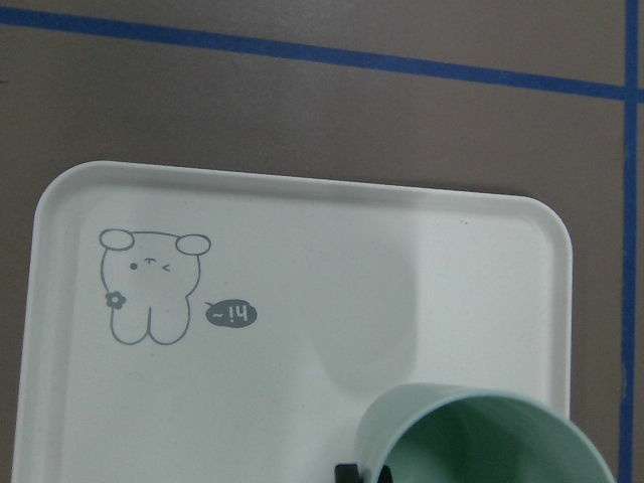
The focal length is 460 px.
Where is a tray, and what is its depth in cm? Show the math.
Pixel: (222, 319)
Opposite edges: (26, 321), (569, 331)
Size in pixels = √((569 - 26)² + (331 - 321)²) = 543 px
Actual size ≈ 31.7 cm
Distance from the camera = focal length · actual size / size in pixels = 460 · 31.7 / 543 = 26.9 cm
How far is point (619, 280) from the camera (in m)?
0.304
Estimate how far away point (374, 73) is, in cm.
28.7
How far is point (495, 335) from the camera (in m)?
0.287
